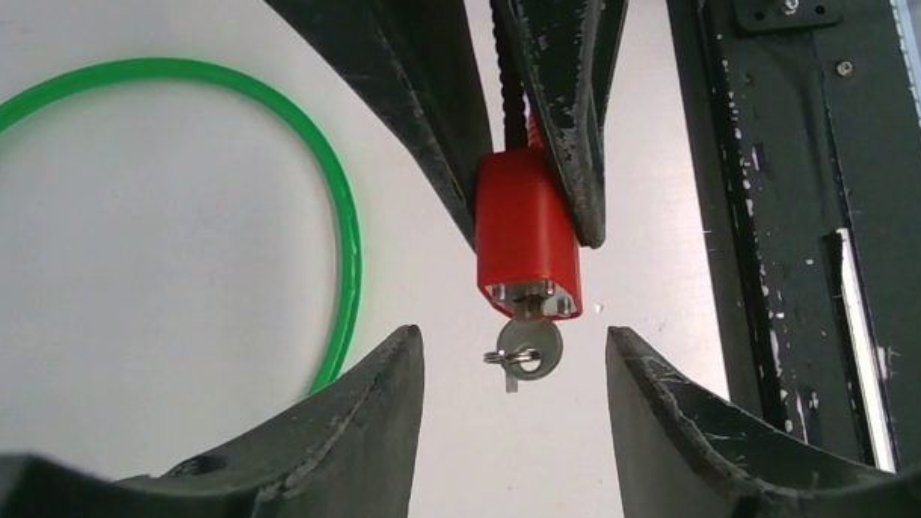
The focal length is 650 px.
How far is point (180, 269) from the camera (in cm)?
39.5
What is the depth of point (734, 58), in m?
0.42
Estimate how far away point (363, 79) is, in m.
0.12
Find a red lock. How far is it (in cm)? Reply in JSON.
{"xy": [529, 246], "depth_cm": 13.2}
